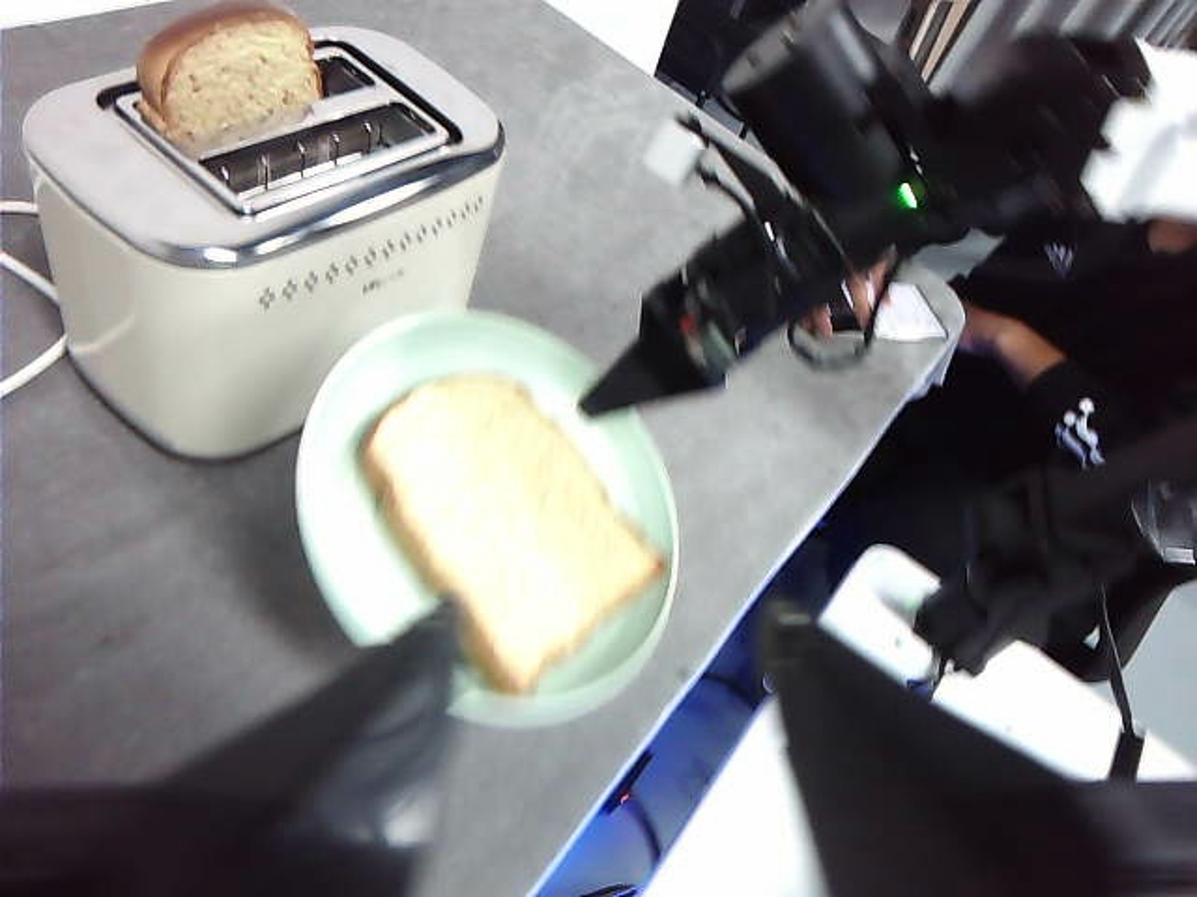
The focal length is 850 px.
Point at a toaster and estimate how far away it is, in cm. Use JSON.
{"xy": [245, 281], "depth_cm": 41.7}
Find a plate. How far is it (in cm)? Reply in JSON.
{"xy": [352, 471], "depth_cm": 42.1}
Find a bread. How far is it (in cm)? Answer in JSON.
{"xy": [507, 526], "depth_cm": 42.5}
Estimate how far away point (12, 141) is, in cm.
65.0
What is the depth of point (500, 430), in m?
0.46
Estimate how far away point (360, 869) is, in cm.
9.3
